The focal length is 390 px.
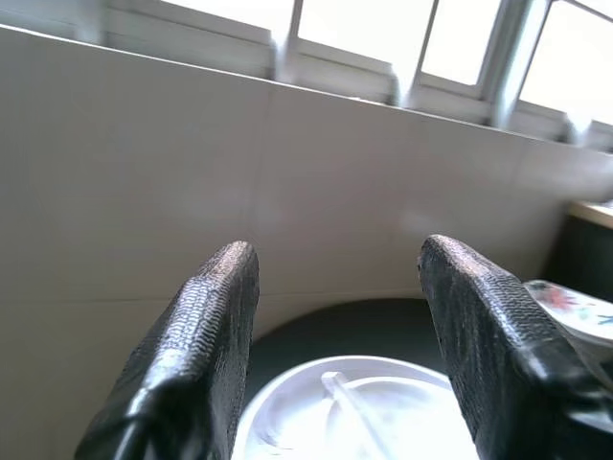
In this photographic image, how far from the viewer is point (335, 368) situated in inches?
13.54

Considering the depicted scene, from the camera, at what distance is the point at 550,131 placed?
29.08 inches

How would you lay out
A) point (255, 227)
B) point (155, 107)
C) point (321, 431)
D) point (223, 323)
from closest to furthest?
1. point (223, 323)
2. point (321, 431)
3. point (155, 107)
4. point (255, 227)

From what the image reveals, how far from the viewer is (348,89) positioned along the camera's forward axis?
1.731 ft

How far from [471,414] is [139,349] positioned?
0.06 m

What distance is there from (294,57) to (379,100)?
0.471 feet

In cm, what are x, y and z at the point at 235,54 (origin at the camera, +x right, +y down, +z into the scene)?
(-8.1, -20.2, 45.6)

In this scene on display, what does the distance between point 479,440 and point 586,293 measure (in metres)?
0.80

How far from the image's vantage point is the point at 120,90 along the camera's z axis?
0.34m

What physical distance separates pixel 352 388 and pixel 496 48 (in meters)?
0.59

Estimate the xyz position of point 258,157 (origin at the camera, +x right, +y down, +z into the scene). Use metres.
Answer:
(-0.049, -0.073, 0.421)

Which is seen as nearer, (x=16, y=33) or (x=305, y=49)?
(x=16, y=33)

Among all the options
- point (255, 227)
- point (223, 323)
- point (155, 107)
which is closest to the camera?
point (223, 323)

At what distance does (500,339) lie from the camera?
62mm

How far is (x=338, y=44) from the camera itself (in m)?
0.51

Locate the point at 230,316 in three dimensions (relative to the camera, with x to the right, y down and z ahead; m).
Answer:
(-0.013, 0.016, 0.070)

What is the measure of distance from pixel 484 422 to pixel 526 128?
2.480ft

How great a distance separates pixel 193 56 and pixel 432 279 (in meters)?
0.43

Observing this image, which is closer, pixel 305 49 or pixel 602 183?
pixel 305 49

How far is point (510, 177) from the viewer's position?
0.60m

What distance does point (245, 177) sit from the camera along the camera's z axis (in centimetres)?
42.3

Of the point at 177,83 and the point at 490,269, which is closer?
the point at 490,269

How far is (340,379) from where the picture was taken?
33.8 centimetres
